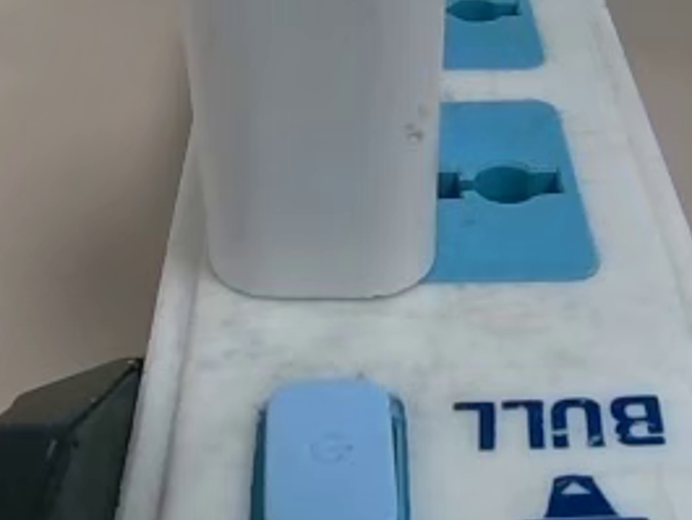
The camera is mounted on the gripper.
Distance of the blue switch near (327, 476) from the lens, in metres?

0.081 metres

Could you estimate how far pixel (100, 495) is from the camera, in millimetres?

81 millimetres

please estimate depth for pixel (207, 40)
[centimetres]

8.8 centimetres

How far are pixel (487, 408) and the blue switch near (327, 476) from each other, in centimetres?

1.8 centimetres

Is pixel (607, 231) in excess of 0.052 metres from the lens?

yes

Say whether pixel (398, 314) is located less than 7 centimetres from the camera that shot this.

no

